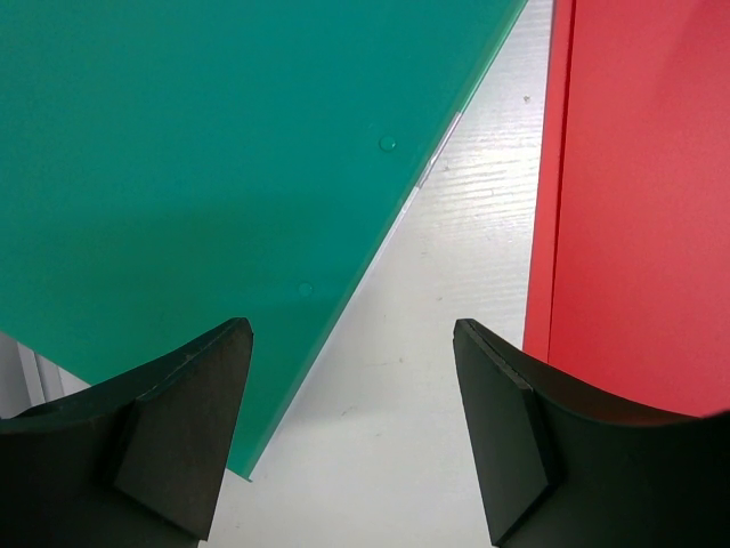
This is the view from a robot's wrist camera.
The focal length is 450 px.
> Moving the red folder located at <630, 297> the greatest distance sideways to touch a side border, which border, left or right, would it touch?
Left
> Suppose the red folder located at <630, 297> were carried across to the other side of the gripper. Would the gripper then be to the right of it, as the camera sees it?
Yes
